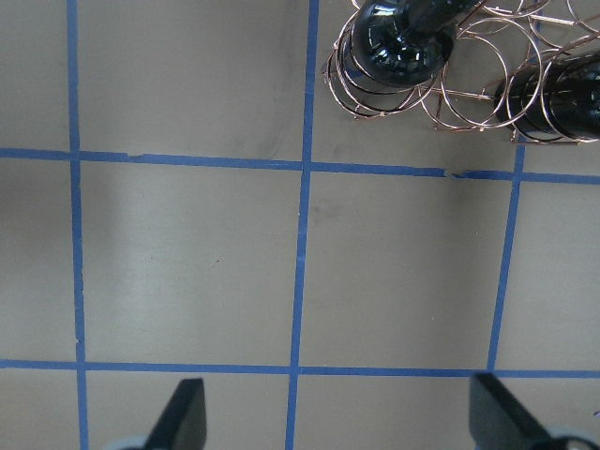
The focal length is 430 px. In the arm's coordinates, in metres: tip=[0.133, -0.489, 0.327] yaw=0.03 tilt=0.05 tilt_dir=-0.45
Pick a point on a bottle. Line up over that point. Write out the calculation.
Bottle: pixel (400, 37)
Where the gripper would land: (300, 243)
Error right in the picture ≈ 0.060 m
Error up in the picture ≈ 0.162 m
Picture right, in the arm's axes = (cos(yaw), sin(yaw)) = (cos(0.03), sin(0.03)) = (1.000, 0.030)
Picture up, in the arm's axes = (-sin(yaw), cos(yaw)) = (-0.030, 1.000)
Move = error right × picture right + error up × picture up = 0.060 × (1.000, 0.030) + 0.162 × (-0.030, 1.000) = (0.055, 0.164) m
Target = tip + move = (0.133, -0.489) + (0.055, 0.164) = (0.188, -0.325) m
Distance to move = √(0.055² + 0.164²) = 0.173 m
Lined up already (within 0.02 m)? 0.173 ≥ 0.02, so no
